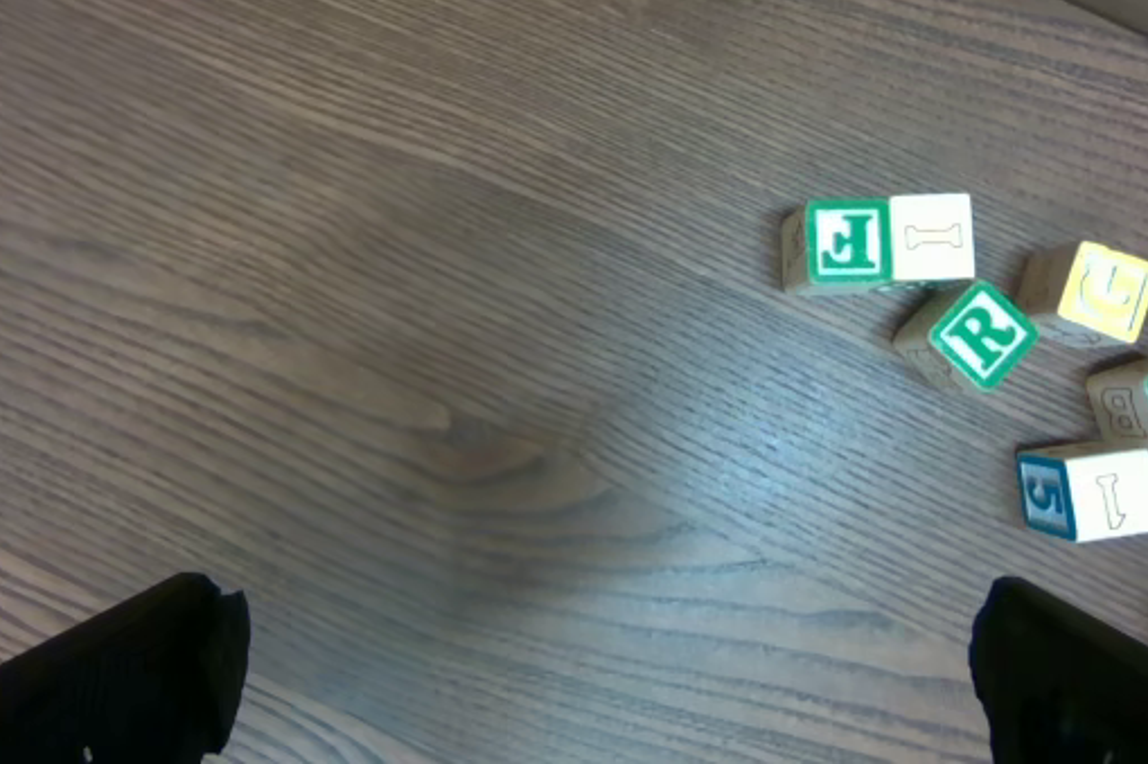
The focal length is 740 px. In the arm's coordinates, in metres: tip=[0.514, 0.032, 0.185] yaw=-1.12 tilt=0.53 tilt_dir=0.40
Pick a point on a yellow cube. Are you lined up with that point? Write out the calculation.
Yellow cube: at (1088, 287)
Where the gripper would land: (563, 483)
Offset right in the image ≈ 0.185 m
Offset up in the image ≈ 0.074 m
Image right, in the arm's axes = (cos(yaw), sin(yaw)) = (cos(-1.12), sin(-1.12)) = (0.436, -0.900)
Image up, in the arm's axes = (-sin(yaw), cos(yaw)) = (0.900, 0.436)
Move = offset right * image right + offset up * image up = 0.185 * (0.436, -0.900) + 0.074 * (0.900, 0.436) = (0.147, -0.134) m
Target = tip + move = (0.514, 0.032) + (0.147, -0.134) = (0.661, -0.102) m
Length of the move = sqrt(0.147^2 + (-0.134)^2) = 0.199 m
Lined up (within 0.02 m)? 0.199 >= 0.02, so no
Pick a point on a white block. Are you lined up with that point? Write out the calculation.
White block: at (1088, 481)
Where the gripper would land: (563, 483)
Offset right in the image ≈ 0.184 m
Offset up in the image ≈ 0.005 m
Image right, in the arm's axes = (cos(yaw), sin(yaw)) = (cos(-1.12), sin(-1.12)) = (0.436, -0.900)
Image up, in the arm's axes = (-sin(yaw), cos(yaw)) = (0.900, 0.436)
Move = offset right * image right + offset up * image up = 0.184 * (0.436, -0.900) + 0.005 * (0.900, 0.436) = (0.085, -0.163) m
Target = tip + move = (0.514, 0.032) + (0.085, -0.163) = (0.599, -0.131) m
Length of the move = sqrt(0.085^2 + (-0.163)^2) = 0.184 m
Lined up (within 0.02 m)? 0.184 >= 0.02, so no
